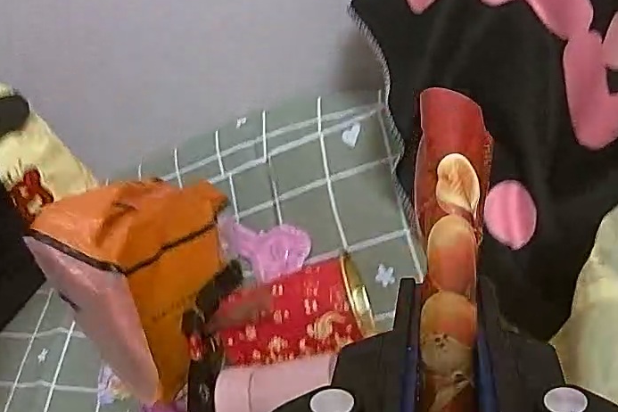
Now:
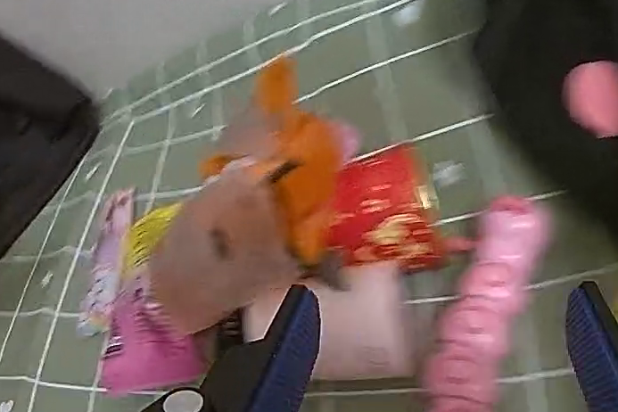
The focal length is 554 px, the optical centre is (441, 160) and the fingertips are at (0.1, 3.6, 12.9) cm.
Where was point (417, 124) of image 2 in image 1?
[356, 234]
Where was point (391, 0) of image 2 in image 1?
[342, 118]
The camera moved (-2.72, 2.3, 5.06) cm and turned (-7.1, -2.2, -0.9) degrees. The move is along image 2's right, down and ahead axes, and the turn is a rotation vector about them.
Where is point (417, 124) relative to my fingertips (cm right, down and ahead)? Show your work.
Same point in image 1: (356, 234)
Lens distortion: small
Without the rotation = (356, 234) rotated by (7.1, 2.2, 0.9) degrees = (378, 164)
Shift in y = 164 − 124 = 40 px
Pixels from centre = 164 − 160 = 4 px
Depth = (focal length × move down − pixels from centre × move ahead) ÷ shift = (554 × 2.3 − 4 × 5.06) ÷ 40 = (1274.2 − 20.24) ÷ 40 = 1253.96 ÷ 40 = 31.3 cm
Right of the camera = (x − centre x) × depth ÷ focal length = (417 − 441) × 31.3 ÷ 554 = -1.4 cm
Down from the camera = (y − centre y) × depth ÷ focal length = (124 − 160) × 31.3 ÷ 554 = -2.0 cm
From the fingertips = (right, down, depth) − fingertips = (-1.4, -2.0, 31.3) − (0.1, 3.6, 12.9) = (-1.5, -5.6, 18.4) cm
Would closing now pinch that exact spot? no
